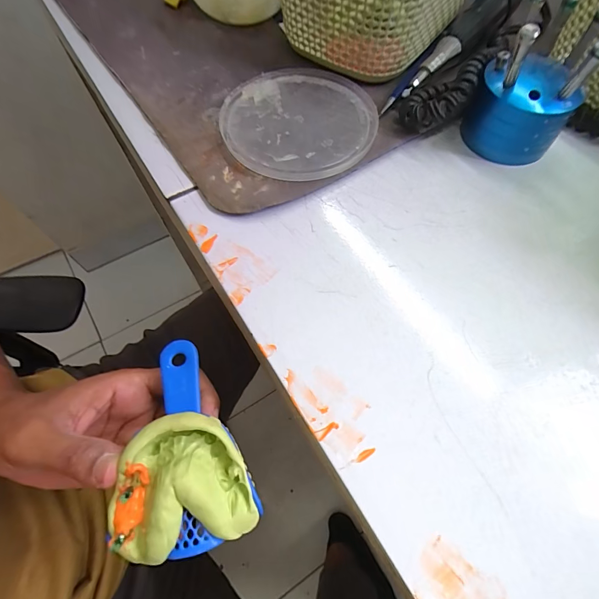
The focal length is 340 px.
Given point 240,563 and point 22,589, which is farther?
point 240,563

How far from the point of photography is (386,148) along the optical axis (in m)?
0.23

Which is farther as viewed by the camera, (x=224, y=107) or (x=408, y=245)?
(x=224, y=107)

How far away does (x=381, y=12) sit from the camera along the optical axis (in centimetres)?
20.9

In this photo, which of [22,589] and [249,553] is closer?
[22,589]

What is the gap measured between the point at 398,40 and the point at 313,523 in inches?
35.56

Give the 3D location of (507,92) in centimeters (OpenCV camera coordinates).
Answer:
(12.2, -12.2, 19.9)

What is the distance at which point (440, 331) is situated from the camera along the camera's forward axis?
0.17 metres

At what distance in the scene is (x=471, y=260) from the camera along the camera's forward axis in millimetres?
190

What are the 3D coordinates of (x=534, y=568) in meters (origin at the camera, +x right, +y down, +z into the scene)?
(0.092, 0.106, 0.126)

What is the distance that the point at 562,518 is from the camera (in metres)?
0.13

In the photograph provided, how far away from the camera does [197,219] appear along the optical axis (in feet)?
0.69

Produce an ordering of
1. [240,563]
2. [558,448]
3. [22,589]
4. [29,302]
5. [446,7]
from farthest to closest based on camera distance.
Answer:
1. [240,563]
2. [29,302]
3. [22,589]
4. [446,7]
5. [558,448]

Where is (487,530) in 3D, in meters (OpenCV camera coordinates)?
(0.077, 0.095, 0.132)

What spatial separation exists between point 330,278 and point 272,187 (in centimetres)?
7.2

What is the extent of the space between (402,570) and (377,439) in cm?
4.9

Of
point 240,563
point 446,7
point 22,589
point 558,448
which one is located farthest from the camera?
point 240,563

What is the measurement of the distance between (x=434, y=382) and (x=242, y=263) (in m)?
0.12

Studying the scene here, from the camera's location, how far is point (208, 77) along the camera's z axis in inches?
10.44

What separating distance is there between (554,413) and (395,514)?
0.09m

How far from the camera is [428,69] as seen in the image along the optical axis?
0.24 meters

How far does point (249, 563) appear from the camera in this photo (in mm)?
759

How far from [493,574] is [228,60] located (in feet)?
1.19
